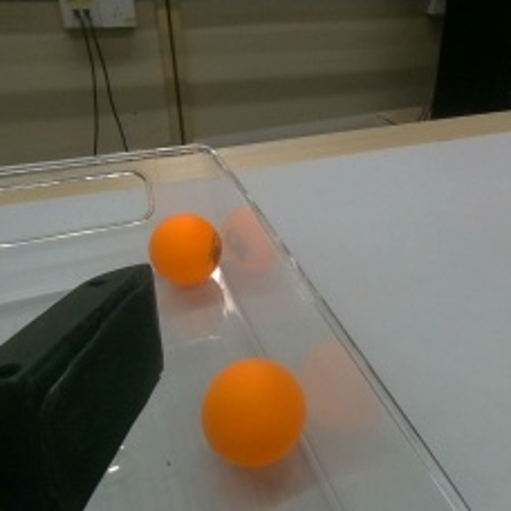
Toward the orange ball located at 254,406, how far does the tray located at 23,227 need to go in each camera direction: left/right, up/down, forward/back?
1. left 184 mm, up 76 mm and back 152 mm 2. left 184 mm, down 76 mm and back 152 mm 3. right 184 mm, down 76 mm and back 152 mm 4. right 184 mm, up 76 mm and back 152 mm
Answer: 3
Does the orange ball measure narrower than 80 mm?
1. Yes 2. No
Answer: 1
